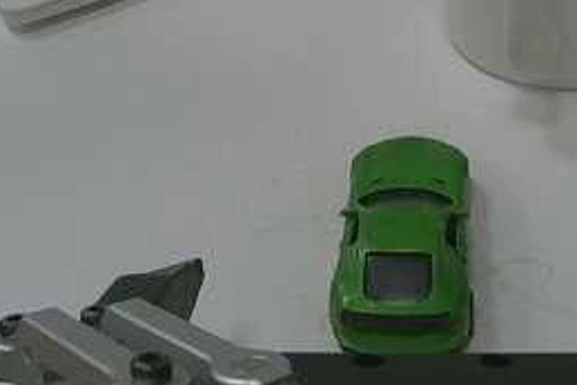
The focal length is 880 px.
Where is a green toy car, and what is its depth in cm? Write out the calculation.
Location: (402, 299)
Edges: (341, 245), (466, 245)
Size in the image = 466 - 341 = 125 px
Actual size: about 3.4 cm
Distance from the camera = focal length * actual size / size in the image = 880 * 3.4 / 125 = 23.9 cm
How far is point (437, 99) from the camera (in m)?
0.313
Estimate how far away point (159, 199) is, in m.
0.281
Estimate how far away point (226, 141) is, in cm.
30.1
